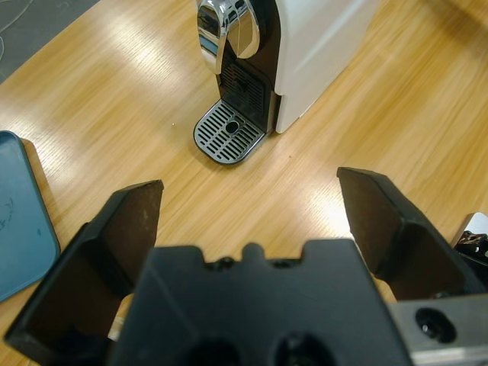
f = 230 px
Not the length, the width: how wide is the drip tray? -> Somewhere near 8.2 cm.
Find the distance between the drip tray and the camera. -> It's about 31.1 cm away.
